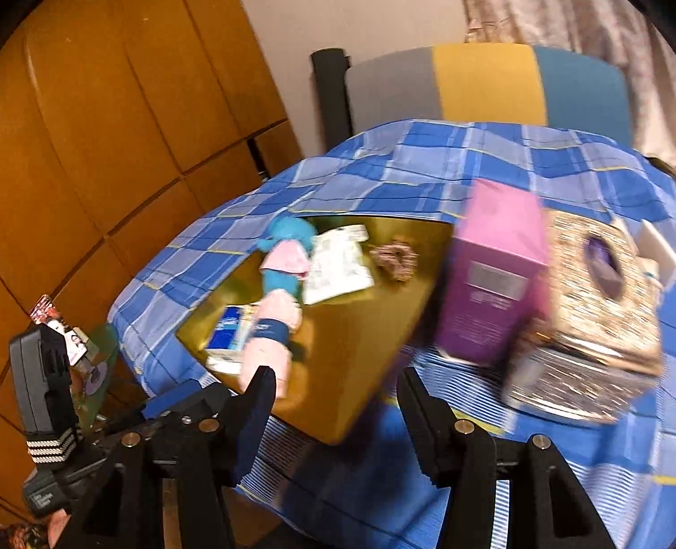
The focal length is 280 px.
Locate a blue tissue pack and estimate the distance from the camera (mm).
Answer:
(230, 335), 303 mm

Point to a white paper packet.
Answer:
(338,263)

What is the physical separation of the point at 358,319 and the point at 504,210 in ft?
0.64

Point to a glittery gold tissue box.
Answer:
(594,317)

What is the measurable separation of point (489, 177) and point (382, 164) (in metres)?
0.26

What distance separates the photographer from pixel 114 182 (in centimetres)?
68.1

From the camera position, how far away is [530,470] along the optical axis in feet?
0.16

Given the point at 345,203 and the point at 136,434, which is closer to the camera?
the point at 136,434

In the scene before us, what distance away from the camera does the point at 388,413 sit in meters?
0.21

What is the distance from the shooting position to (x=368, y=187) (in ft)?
1.95

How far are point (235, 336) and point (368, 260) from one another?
0.20 metres

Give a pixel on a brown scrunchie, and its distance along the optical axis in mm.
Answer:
(396, 258), 331 mm

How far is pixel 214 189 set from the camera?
1068 millimetres

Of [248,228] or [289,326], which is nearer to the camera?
[289,326]

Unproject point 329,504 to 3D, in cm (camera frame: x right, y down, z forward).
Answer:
(-0.6, 18.0, 16.2)

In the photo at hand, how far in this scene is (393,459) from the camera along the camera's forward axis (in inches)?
6.96

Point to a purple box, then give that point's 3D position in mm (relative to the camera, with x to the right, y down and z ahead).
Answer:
[495,281], at (97, 2, 152)

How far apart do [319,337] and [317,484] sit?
0.16 meters

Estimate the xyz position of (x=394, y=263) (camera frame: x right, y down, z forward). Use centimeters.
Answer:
(6.7, -1.4, 32.4)

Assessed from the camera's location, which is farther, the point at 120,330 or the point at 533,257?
the point at 120,330

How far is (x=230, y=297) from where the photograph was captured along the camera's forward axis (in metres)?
0.38

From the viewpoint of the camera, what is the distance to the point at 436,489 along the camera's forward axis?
0.469 feet

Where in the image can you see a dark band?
(270, 339)
